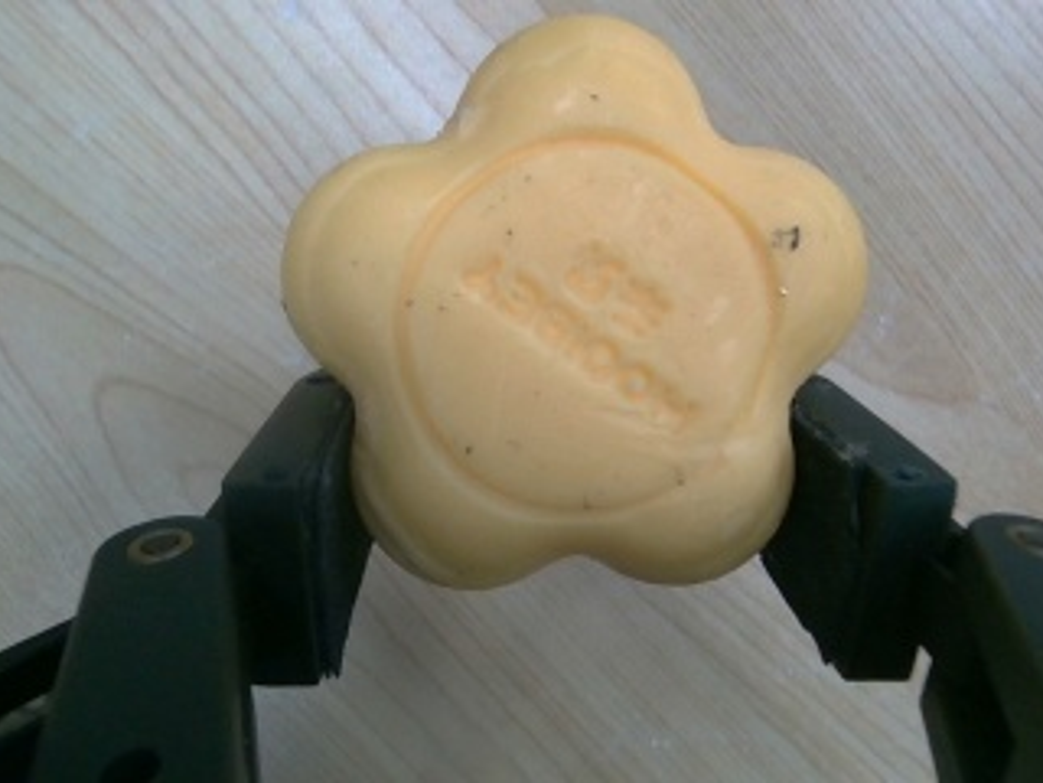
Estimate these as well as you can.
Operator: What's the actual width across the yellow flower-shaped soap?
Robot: 59 millimetres
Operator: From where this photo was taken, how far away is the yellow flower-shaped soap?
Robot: 66 millimetres
